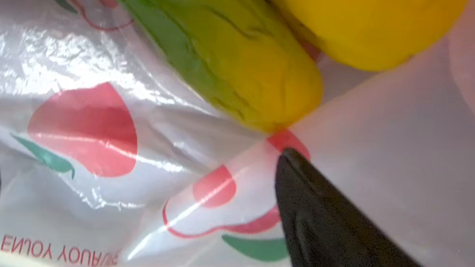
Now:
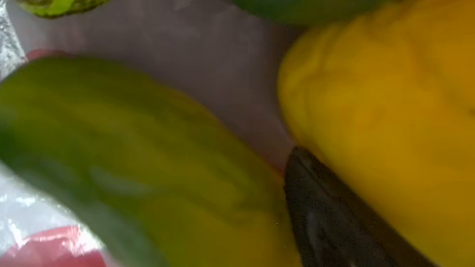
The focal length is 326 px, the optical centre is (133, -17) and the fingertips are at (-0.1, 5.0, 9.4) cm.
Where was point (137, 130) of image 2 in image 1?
out of view
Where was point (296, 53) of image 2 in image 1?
out of view
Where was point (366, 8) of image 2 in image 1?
out of view
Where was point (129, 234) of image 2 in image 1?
[175, 30]
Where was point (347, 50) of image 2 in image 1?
out of view
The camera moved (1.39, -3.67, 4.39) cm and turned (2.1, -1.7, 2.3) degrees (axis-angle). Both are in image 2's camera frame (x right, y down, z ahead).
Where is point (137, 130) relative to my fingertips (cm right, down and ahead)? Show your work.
Match in image 1: out of view, so can't triangulate
Depth ≈ 9.0 cm
Right of the camera ≈ 0.1 cm
Down from the camera ≈ 3.8 cm
Offset = (right, down, depth) − fingertips = (0.1, 3.8, 9.0) − (-0.1, 5.0, 9.4) = (0.2, -1.2, -0.4) cm
If I closed now, would that point be between the fingertips? maybe
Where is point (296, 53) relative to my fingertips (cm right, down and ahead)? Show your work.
Match in image 1: out of view, so can't triangulate
Depth ≈ 10.1 cm
Right of the camera = (x − centre x) × depth / focal length = (296 − 133) × 10.1 / 326 = 5.0 cm
Down from the camera = (y − centre y) × depth / focal length = (53 − (-17)) × 10.1 / 326 = 2.2 cm
Offset = (right, down, depth) − fingertips = (5.0, 2.2, 10.1) − (-0.1, 5.0, 9.4) = (5.1, -2.8, 0.7) cm
If I closed now, would that point be between the fingertips? no
